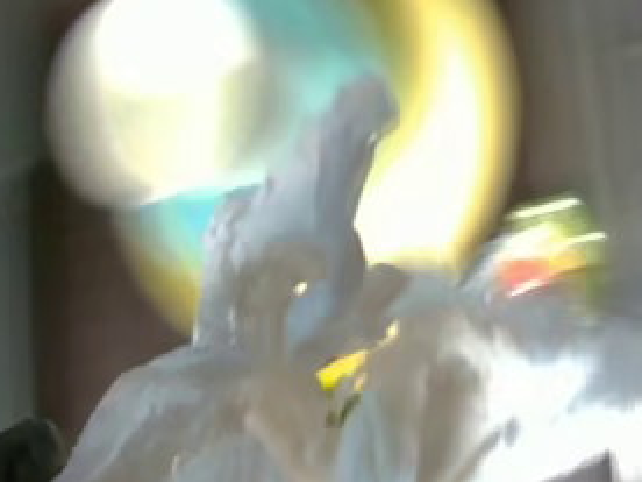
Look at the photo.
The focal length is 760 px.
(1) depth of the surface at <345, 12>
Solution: Roughly 28.9 centimeters from the viewpoint.
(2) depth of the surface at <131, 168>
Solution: Roughly 27.2 centimeters from the viewpoint.
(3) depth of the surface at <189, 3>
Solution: Roughly 25.8 centimeters from the viewpoint.
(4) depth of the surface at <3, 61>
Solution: Roughly 41.8 centimeters from the viewpoint.
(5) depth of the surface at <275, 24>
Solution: Roughly 27.9 centimeters from the viewpoint.
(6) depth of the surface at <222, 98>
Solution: Roughly 25.0 centimeters from the viewpoint.
